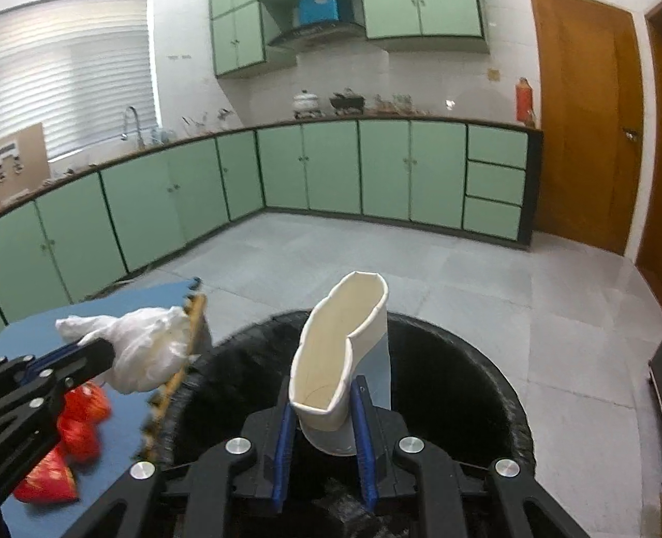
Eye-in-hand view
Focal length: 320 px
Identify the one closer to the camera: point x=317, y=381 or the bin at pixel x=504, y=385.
point x=317, y=381

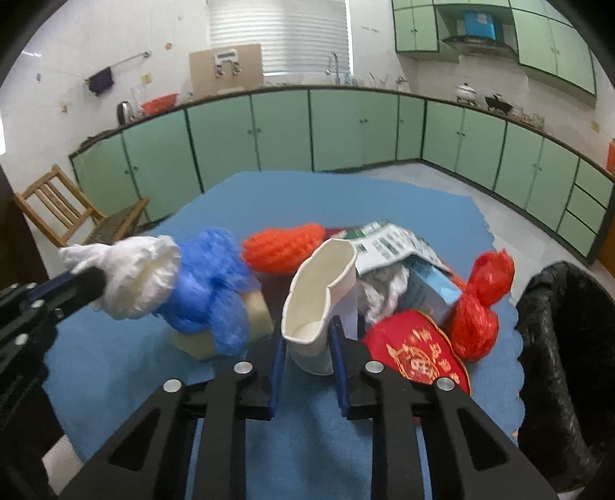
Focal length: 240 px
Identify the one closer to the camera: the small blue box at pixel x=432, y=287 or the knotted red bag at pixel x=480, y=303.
the knotted red bag

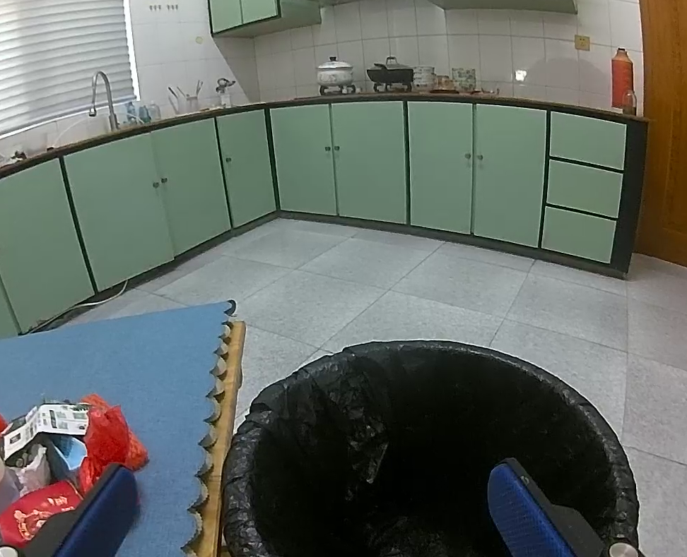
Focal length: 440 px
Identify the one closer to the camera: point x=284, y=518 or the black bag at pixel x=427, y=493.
point x=284, y=518

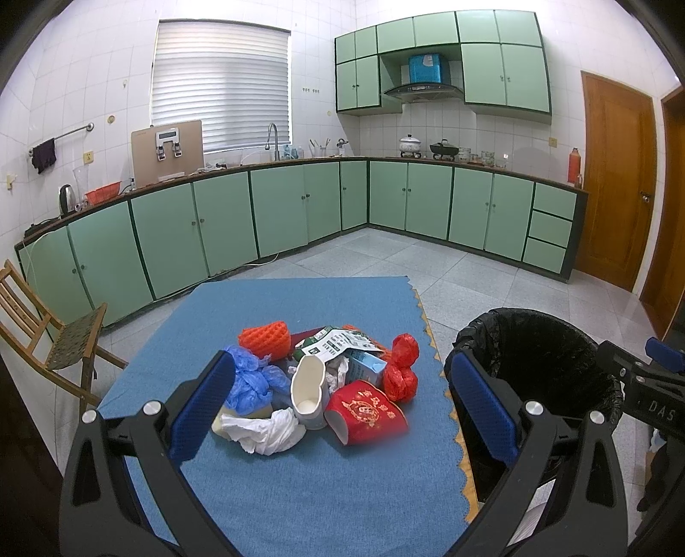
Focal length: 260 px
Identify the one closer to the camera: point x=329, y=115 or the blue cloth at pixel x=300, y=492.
the blue cloth at pixel x=300, y=492

